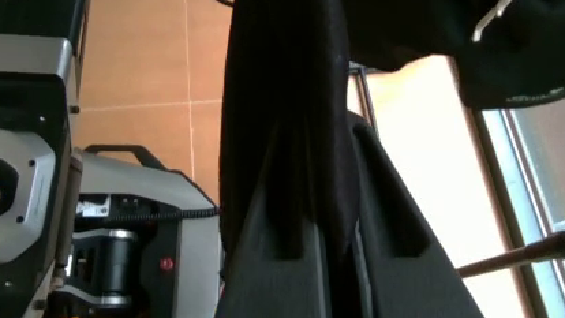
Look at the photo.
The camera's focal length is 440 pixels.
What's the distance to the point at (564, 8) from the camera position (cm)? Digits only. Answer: 56.7
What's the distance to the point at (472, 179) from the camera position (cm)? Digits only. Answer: 135.4
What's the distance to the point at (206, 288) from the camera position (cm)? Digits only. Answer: 101.0
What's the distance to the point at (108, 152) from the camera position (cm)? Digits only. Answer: 115.0
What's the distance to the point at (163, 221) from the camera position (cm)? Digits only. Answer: 106.0
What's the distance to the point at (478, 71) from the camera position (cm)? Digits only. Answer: 70.2
